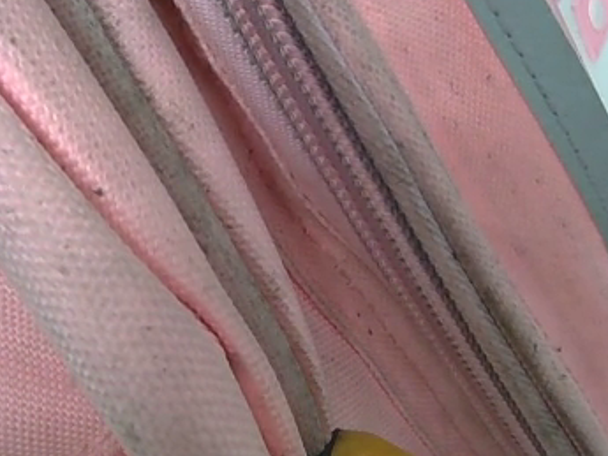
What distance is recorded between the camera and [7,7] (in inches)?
2.54

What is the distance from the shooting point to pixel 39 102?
6.4cm

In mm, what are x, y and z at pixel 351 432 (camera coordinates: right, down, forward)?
(6, 27, 91)

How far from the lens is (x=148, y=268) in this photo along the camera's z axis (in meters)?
0.066

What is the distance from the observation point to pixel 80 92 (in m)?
0.066

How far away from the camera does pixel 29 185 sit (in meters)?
0.062

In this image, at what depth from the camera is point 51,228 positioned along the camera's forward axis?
0.062 m

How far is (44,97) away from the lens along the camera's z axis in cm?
6.4

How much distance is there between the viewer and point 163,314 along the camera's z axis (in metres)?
0.064

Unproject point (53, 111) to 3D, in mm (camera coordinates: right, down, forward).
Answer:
(-23, -11, 64)

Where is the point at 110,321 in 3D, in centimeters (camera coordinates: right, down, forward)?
(-1.7, 0.8, 6.1)

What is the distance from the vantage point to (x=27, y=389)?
8.2cm
